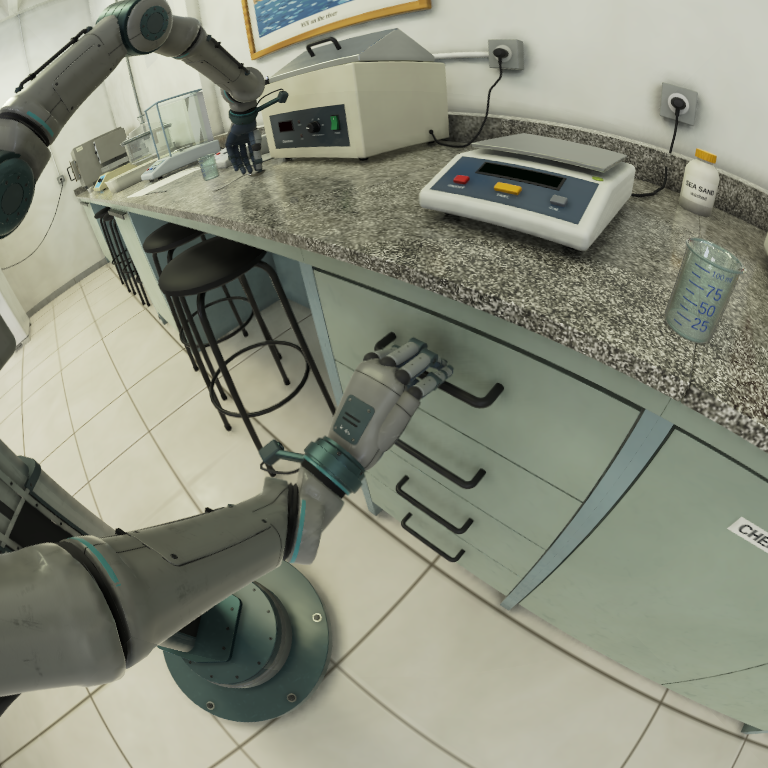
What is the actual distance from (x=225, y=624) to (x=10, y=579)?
2.979 feet

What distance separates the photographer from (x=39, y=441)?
1480mm

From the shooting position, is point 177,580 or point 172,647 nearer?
point 177,580

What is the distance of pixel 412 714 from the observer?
0.69m

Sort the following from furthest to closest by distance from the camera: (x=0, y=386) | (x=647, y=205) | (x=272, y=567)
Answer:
(x=0, y=386)
(x=647, y=205)
(x=272, y=567)

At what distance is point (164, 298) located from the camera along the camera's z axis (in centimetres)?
158.1

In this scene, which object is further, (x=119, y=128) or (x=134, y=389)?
(x=119, y=128)

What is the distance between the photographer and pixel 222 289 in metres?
1.79

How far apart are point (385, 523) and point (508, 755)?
0.80 m

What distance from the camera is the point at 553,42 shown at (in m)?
0.57

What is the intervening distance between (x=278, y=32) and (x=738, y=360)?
5.777 ft

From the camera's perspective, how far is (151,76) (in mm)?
1638

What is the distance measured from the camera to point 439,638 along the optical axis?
836 millimetres

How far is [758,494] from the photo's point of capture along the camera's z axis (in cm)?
21.6

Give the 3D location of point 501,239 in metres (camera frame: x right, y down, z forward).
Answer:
(0.127, -0.156, 0.369)

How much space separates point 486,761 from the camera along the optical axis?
1.852 ft

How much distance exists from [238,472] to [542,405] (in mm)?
1190

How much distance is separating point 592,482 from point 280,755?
102.7 cm

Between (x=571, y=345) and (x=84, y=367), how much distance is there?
2.69m

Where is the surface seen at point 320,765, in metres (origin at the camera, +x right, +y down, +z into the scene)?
(-0.163, 0.977, 0.588)

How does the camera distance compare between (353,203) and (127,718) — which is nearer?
(353,203)

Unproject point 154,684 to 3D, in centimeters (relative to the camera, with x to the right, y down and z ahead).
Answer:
(-70.0, 91.7, 72.2)

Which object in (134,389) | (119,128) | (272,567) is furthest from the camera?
(119,128)
